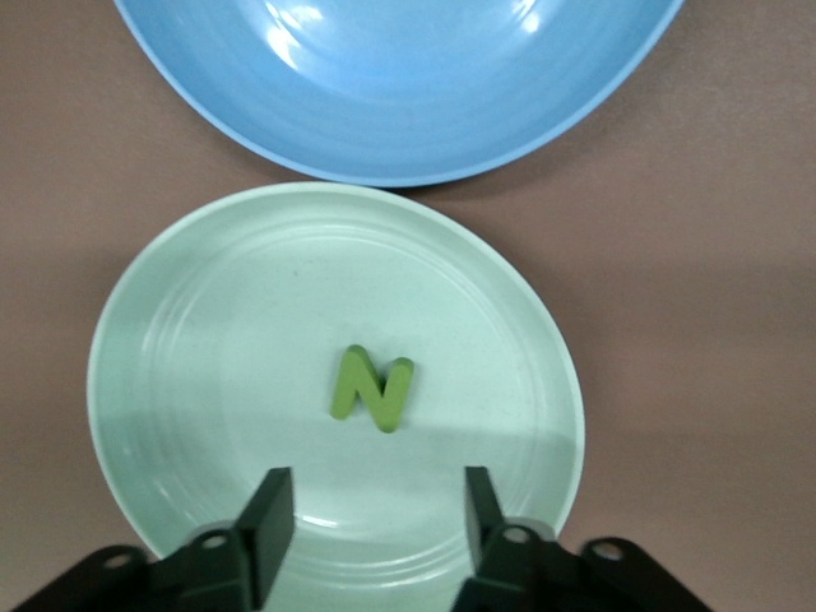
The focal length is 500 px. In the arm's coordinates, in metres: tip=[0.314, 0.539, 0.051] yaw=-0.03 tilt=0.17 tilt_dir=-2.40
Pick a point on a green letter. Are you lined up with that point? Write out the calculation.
Green letter: at (358, 379)
Going straight down, the gripper lands at: (395, 432)
Gap right in the picture ≈ -0.015 m
Gap up in the picture ≈ 0.024 m
Picture right, in the arm's axes = (cos(yaw), sin(yaw)) = (cos(-0.03), sin(-0.03)) = (1.000, -0.030)
Picture up, in the arm's axes = (-sin(yaw), cos(yaw)) = (0.030, 1.000)
Move = gap right × picture right + gap up × picture up = -0.015 × (1.000, -0.030) + 0.024 × (0.030, 1.000) = (-0.014, 0.024) m
Goal = tip + move = (0.314, 0.539) + (-0.014, 0.024) = (0.300, 0.563) m
Distance to move = √((-0.014)² + 0.024²) = 0.028 m
Lined up (within 0.02 m)? 0.028 ≥ 0.02, so no
